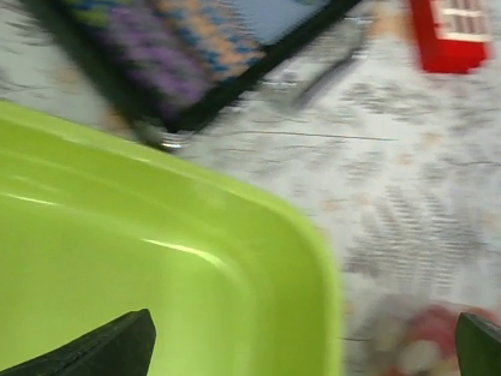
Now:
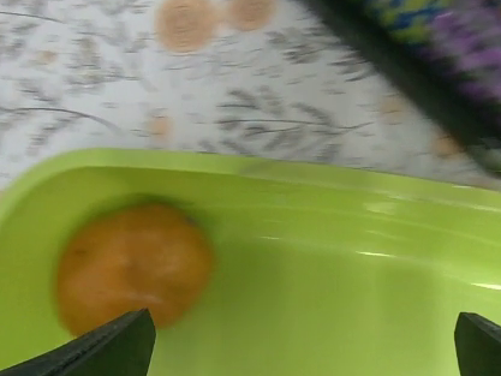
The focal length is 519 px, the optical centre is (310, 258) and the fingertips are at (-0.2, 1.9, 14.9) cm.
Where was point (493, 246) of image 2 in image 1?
[150, 203]
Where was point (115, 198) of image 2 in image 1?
out of view
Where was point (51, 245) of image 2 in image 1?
out of view
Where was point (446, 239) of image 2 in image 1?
[111, 193]
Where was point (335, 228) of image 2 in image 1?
[3, 171]
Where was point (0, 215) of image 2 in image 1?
out of view
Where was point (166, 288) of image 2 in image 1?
out of view
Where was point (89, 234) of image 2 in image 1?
out of view
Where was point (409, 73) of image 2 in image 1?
[87, 50]
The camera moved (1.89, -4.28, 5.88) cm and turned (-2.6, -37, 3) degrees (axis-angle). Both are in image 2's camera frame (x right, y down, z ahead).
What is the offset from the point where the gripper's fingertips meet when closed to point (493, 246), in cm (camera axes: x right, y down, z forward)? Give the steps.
Same point in image 1: (150, 203)
Lens distortion: small
Without the rotation = (150, 203) rotated by (2.6, 37, -3) degrees = (494, 177)
Disparity in y = 177 - 246 = -69 px
Pixels from centre = 177 - 258 = -81 px
Depth = (focal length * move down - pixels from centre * move ahead) / disparity = (519 * (-4.28) - (-81) * 5.88) / (-69) = (-2221.32 - (-476.28)) / (-69) = -1745.04 / (-69) = 25.3 cm
Right of the camera = (x - centre x) * depth / focal length = (493 - 310) * 25.3 / 519 = 8.9 cm
Down from the camera = (y - centre y) * depth / focal length = (246 - 258) * 25.3 / 519 = -0.6 cm
Offset = (right, down, depth) - fingertips = (8.9, -0.6, 25.3) - (-0.2, 1.9, 14.9) = (9.1, -2.5, 10.4) cm
Between the fingers? no
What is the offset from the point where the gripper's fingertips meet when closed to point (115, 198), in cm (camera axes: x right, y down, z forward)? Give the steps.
Same point in image 1: out of view, so can't triangulate
Depth by eye ~ 26.0 cm
Right of the camera = (x - centre x) * depth / focal length = (115 - 310) * 26.0 / 519 = -9.8 cm
Down from the camera = (y - centre y) * depth / focal length = (198 - 258) * 26.0 / 519 = -3.0 cm
Offset = (right, down, depth) - fingertips = (-9.8, -3.0, 26.0) - (-0.2, 1.9, 14.9) = (-9.6, -4.9, 11.1) cm
Between the fingers? no
